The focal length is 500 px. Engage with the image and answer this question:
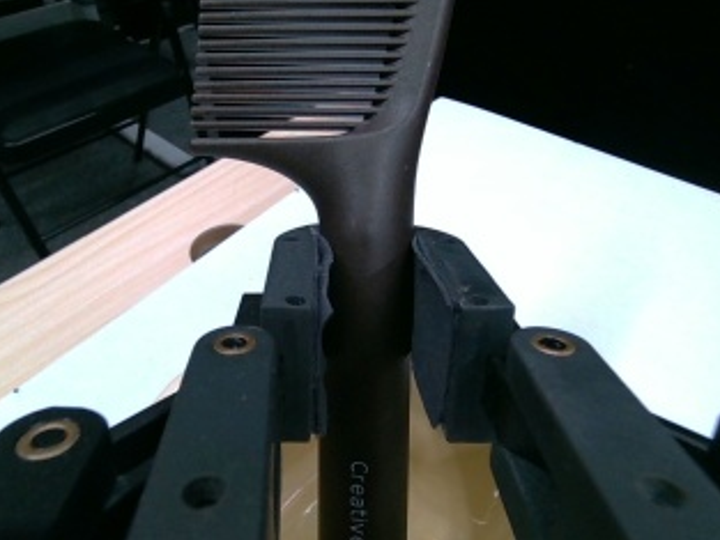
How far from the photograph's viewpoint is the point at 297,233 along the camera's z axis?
103 mm

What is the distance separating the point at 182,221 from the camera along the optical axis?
353 mm

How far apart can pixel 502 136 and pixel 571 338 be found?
0.37 meters

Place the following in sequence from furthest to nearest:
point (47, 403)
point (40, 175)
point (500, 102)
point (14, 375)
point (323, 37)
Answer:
point (40, 175) → point (500, 102) → point (14, 375) → point (47, 403) → point (323, 37)

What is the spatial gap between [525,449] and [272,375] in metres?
0.04

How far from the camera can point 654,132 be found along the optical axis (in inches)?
37.89

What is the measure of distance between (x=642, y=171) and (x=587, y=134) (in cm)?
72.5

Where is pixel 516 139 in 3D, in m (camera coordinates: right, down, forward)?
(0.127, -0.108, 0.416)

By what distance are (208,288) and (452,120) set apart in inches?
10.38

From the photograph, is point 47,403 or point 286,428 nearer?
point 286,428

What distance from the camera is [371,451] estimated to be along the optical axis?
102 millimetres

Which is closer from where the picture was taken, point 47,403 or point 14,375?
point 47,403

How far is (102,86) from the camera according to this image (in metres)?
0.91

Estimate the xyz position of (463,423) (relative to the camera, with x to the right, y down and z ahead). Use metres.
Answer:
(0.017, 0.026, 0.086)

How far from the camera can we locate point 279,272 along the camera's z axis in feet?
0.29

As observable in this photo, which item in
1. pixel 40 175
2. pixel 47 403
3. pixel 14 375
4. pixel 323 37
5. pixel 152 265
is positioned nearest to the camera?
pixel 323 37

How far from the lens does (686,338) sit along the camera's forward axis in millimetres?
278

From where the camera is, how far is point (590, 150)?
41.1cm

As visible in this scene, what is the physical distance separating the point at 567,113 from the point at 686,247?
811 mm

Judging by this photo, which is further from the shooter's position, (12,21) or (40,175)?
(40,175)

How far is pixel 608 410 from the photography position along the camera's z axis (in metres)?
0.06

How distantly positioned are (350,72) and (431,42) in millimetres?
16

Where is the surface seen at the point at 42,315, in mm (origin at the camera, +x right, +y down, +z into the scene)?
(-191, 28, 289)
